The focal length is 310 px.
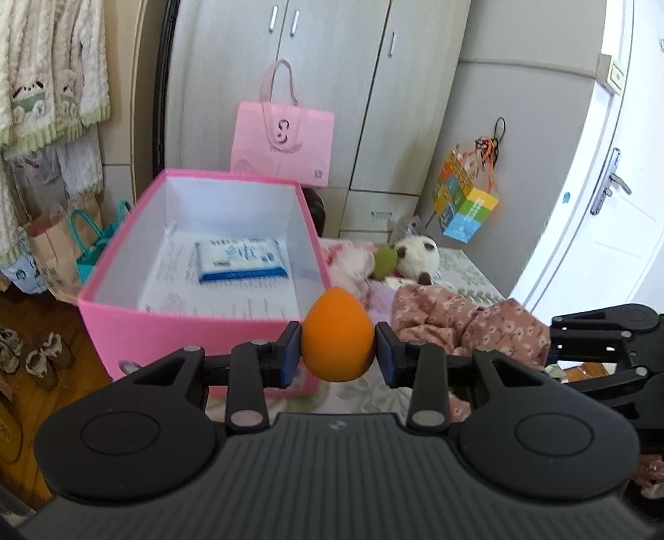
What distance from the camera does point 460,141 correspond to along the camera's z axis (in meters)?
1.079

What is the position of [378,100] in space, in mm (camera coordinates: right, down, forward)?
(162, -573, 1032)

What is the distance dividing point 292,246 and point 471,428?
1.260 ft

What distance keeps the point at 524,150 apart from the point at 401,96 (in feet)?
1.664

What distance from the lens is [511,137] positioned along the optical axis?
817mm

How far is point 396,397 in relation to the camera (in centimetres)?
29.5

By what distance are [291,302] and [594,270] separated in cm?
108.5

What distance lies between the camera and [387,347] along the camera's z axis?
0.115 m

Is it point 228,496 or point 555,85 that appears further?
point 555,85

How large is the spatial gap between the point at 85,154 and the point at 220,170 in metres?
0.552

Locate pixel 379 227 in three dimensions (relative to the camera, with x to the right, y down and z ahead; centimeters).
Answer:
(20.1, -13.2, 136.8)

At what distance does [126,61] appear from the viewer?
0.746 metres

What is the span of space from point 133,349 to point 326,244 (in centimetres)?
37.6

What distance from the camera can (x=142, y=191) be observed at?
1095 mm

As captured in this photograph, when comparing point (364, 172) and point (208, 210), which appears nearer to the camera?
point (208, 210)

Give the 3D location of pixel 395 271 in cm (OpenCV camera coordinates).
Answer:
(9.3, 2.3, 47.2)

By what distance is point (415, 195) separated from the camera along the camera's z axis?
4.345 ft

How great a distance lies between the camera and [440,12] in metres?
0.862

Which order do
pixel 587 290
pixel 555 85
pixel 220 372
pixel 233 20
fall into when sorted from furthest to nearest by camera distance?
pixel 587 290 > pixel 233 20 > pixel 555 85 > pixel 220 372

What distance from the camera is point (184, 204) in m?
0.422

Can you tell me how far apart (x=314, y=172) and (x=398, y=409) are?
2.642ft

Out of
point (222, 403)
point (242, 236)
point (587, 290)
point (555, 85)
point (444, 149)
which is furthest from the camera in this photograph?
point (444, 149)

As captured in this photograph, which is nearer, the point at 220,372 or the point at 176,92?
the point at 220,372
